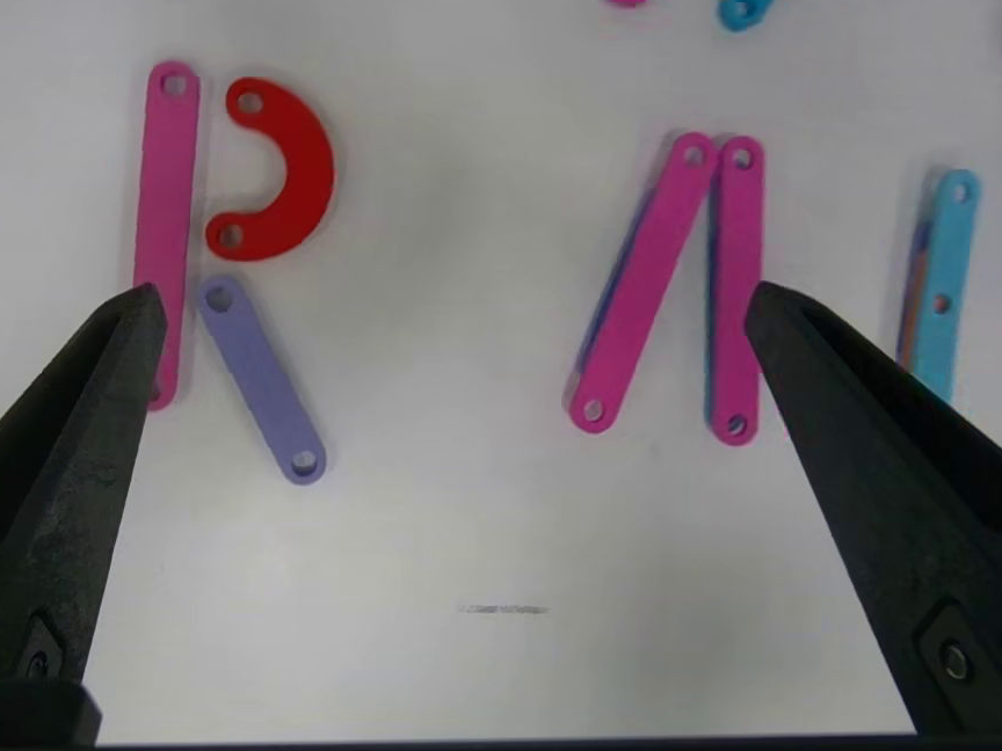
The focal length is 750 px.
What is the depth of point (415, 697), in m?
0.310
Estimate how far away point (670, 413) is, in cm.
32.2
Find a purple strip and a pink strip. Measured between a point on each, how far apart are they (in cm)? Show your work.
Purple strip: at (262, 380), depth ≈ 28.6 cm
Pink strip: at (166, 218), depth ≈ 27.6 cm
Offset across the image ≈ 6.9 cm
Depth offset = 28.6 - 27.6 = 1.0 cm
Straight-line distance = sqrt(offset across the image^2 + depth offset^2) = sqrt(6.9^2 + 1.0^2) = 7.0 cm
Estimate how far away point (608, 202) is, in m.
0.312
